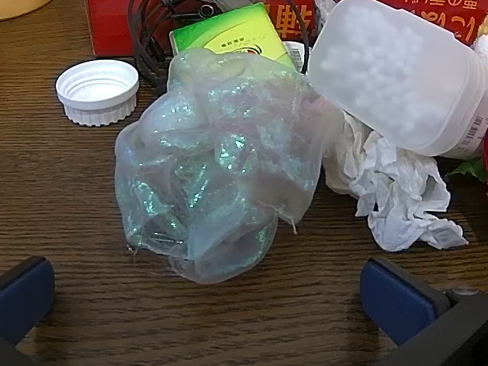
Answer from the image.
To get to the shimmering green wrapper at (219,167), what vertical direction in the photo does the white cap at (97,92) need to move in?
down
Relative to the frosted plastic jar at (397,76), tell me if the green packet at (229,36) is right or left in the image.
left
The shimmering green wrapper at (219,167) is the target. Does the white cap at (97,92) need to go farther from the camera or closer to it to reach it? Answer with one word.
closer
